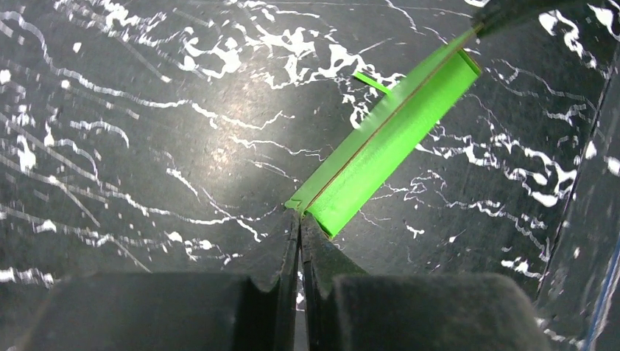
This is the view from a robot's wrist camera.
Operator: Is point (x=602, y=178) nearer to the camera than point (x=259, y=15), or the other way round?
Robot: Point (x=259, y=15)
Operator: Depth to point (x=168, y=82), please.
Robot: Approximately 225 mm
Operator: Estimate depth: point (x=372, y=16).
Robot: Approximately 254 mm
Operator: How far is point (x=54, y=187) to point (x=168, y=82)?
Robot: Approximately 105 mm
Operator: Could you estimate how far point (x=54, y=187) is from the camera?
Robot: Approximately 211 mm
